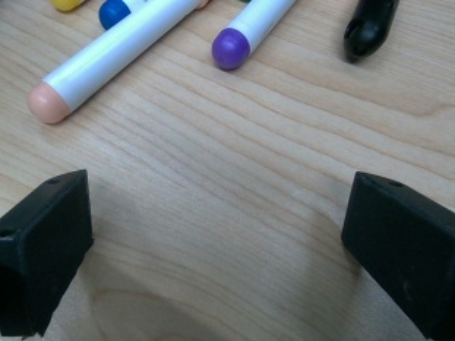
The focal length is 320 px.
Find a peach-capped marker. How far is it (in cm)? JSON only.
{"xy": [76, 79], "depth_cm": 11.6}
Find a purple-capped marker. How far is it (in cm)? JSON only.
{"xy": [239, 40], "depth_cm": 12.4}
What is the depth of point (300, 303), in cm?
9.2
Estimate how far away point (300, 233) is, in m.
0.10
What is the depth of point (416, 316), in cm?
6.5
